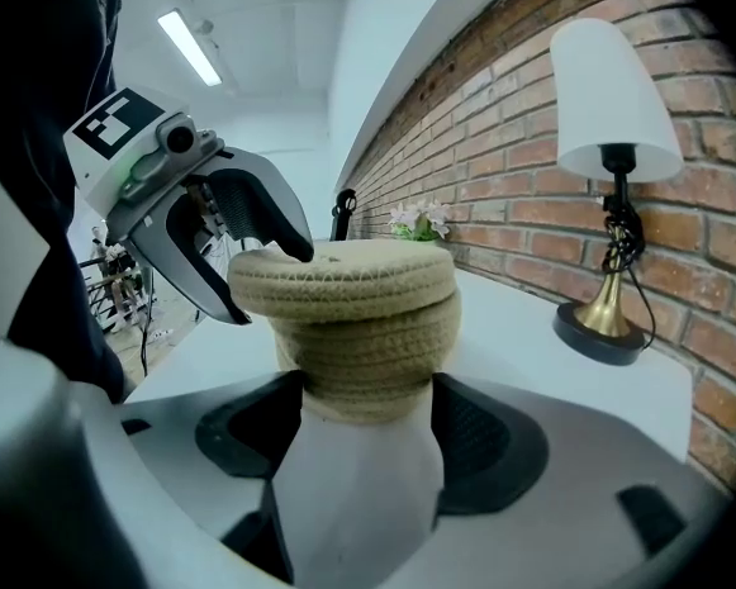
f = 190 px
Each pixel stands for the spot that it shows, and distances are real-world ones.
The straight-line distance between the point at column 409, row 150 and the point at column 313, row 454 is 972 mm.
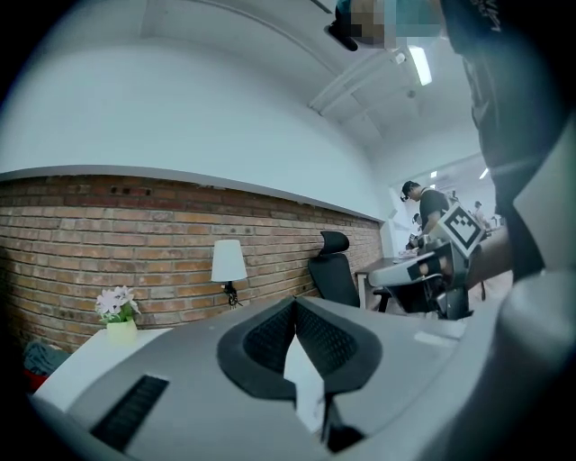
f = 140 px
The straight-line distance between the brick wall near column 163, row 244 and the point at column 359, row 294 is 1747 mm.
